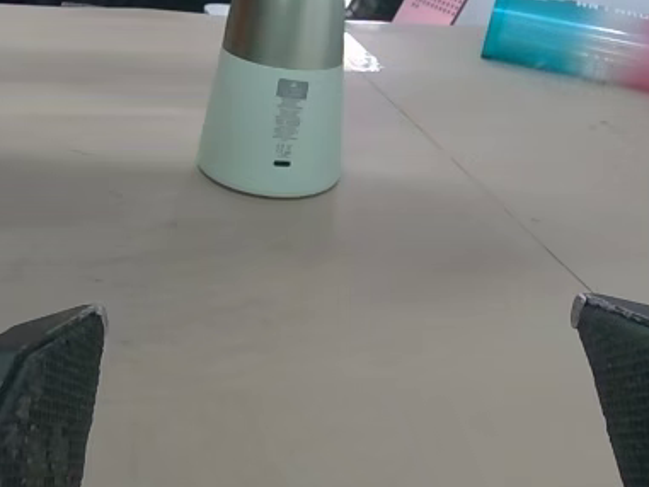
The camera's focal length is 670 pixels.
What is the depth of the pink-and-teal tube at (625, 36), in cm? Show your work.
Real size ≈ 5.9 cm
Edges: (616, 81), (630, 13)
Size in pixels = √((630 - 616)² + (81 - 13)²) = 69 px
Depth = focal length × real size / size in pixels = 670 × 5.9 / 69 = 57.3 cm
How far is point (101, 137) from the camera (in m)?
0.381
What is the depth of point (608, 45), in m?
0.587
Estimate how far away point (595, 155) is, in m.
0.443
